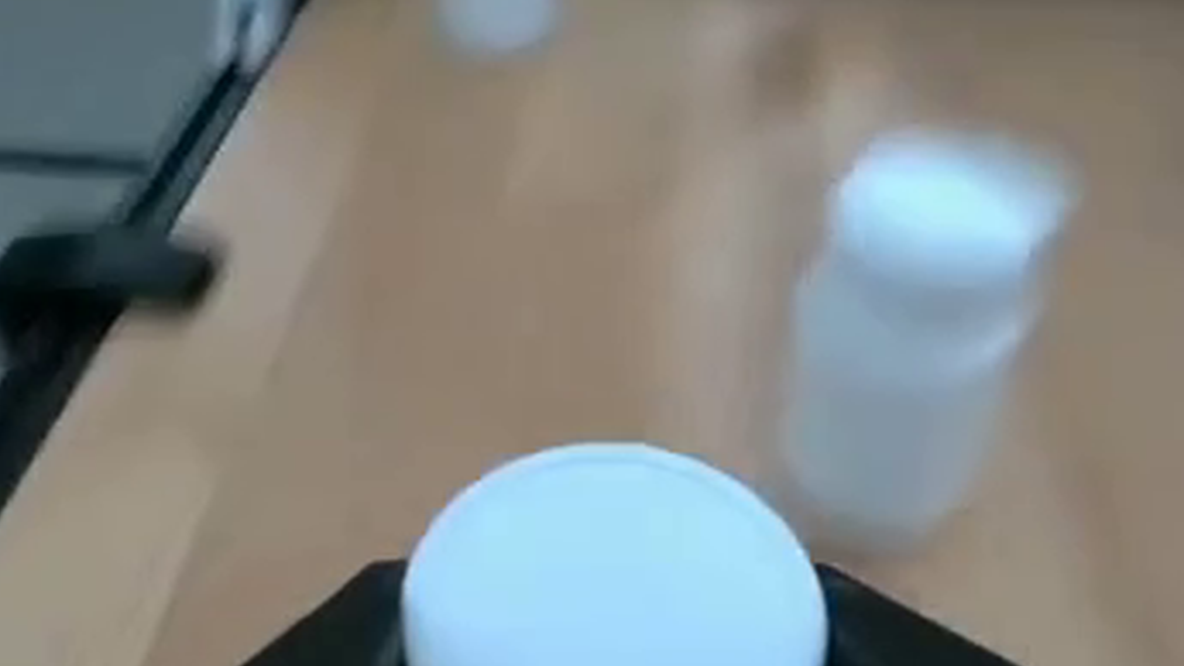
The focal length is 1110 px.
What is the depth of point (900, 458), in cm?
22.6
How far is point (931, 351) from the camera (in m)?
0.209
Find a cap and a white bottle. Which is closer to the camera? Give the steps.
Cap: at (612, 595), depth: about 10.2 cm
White bottle: at (918, 296), depth: about 20.4 cm
Depths: 10.2 < 20.4
Closer to the camera: cap
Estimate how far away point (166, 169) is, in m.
0.394
